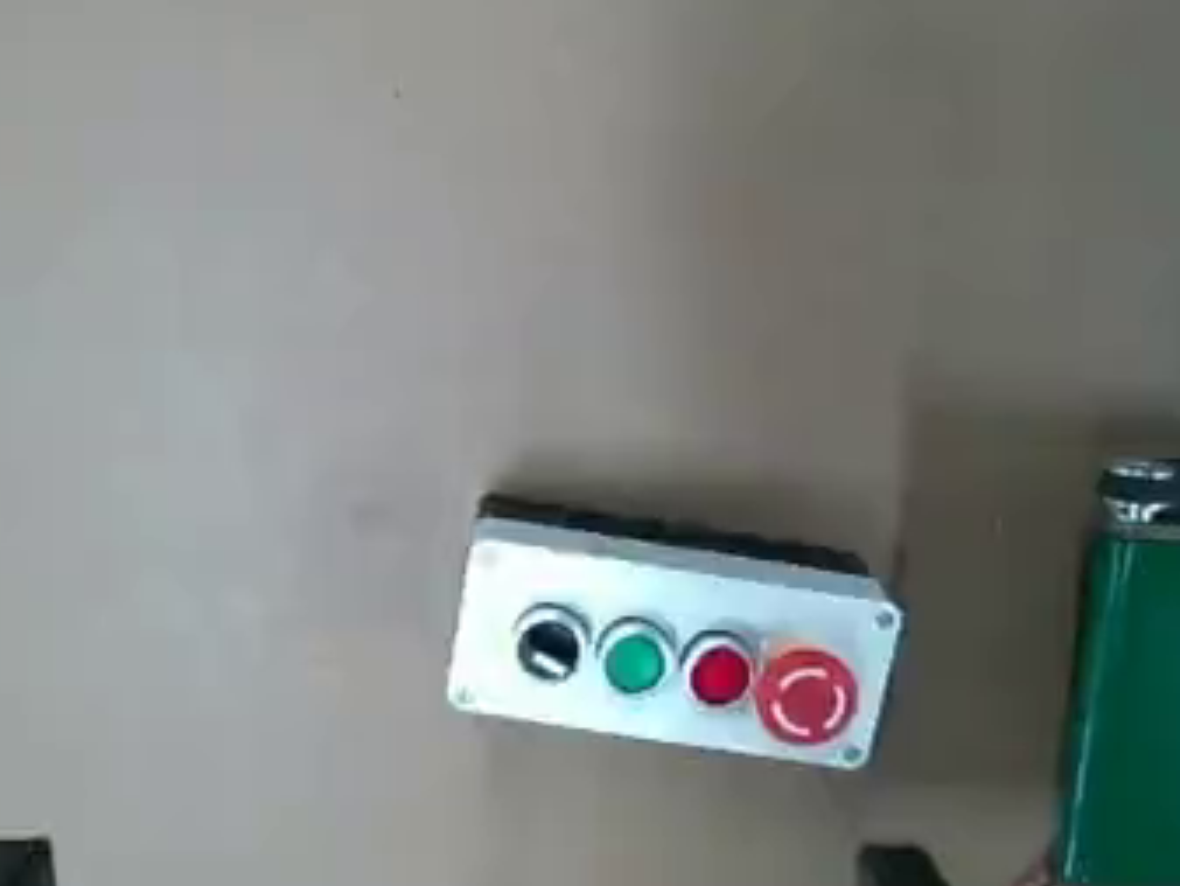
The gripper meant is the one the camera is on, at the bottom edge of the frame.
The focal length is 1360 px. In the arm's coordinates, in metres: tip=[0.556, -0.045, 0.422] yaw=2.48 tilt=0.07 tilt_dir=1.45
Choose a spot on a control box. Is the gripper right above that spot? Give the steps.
Control box: pixel (674, 663)
Where the gripper would land: (500, 360)
Offset right in the image ≈ 0.066 m
Offset up in the image ≈ -0.109 m
Image right, in the arm's axes = (cos(yaw), sin(yaw)) = (cos(2.48), sin(2.48)) = (-0.789, 0.614)
Image up, in the arm's axes = (-sin(yaw), cos(yaw)) = (-0.614, -0.789)
Move = offset right × image right + offset up × image up = 0.066 × (-0.789, 0.614) + (-0.109) × (-0.614, -0.789) = (0.015, 0.127) m
New position = tip + move = (0.556, -0.045) + (0.015, 0.127) = (0.571, 0.082) m
Distance to move = √(0.015² + 0.127²) = 0.128 m
Lined up (within 0.02 m)? 0.128 ≥ 0.02, so no
